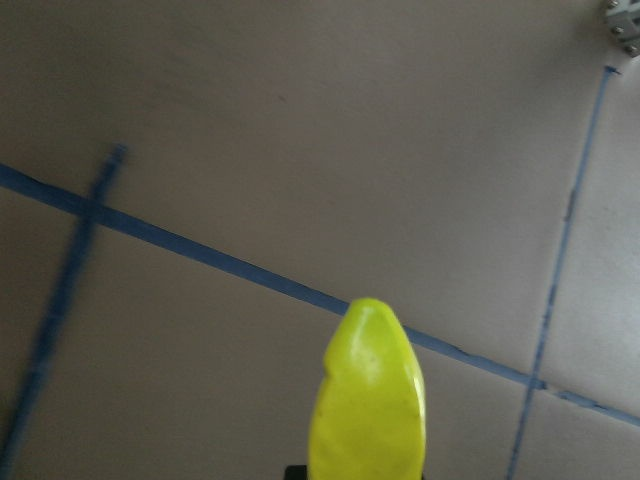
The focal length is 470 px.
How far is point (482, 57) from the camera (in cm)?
32.6
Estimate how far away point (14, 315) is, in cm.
21.7
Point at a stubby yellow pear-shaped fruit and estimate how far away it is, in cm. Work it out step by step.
Location: (367, 435)
Opposite edges: (320, 389), (423, 389)
Size in the image = 423 - 320 = 103 px
Physical size ≈ 2.9 cm
Distance from the camera = focal length · physical size / size in the image = 470 · 2.9 / 103 = 13.2 cm
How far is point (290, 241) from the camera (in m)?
0.27
